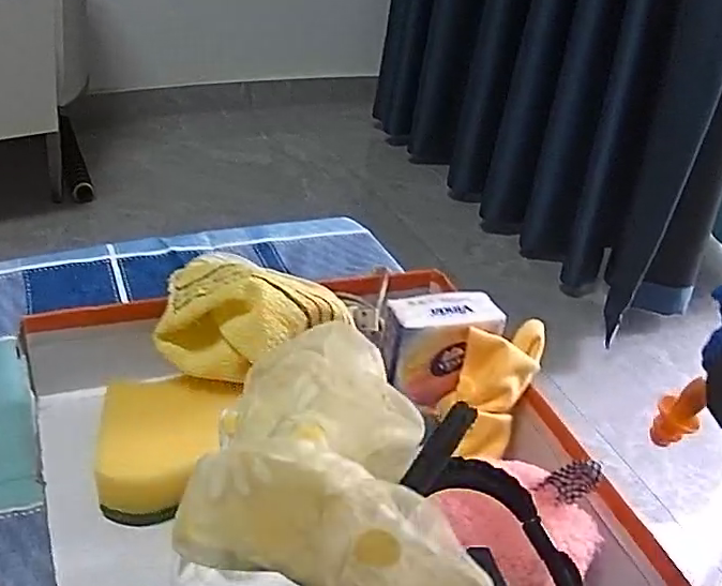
**Is point <116, 474> nearer to the point the photo was taken from than point <696, 509>?**
Yes

**What is the distance between the camera and point <614, 255>, in cm? No need to be exact.**
127 cm

**Which object, point <259, 406> or point <61, 423>, has more distance to the camera?**
Point <61, 423>

**Looking at this photo, is point <129, 144> or point <588, 444> farther from where the picture was taken?**
Point <129, 144>

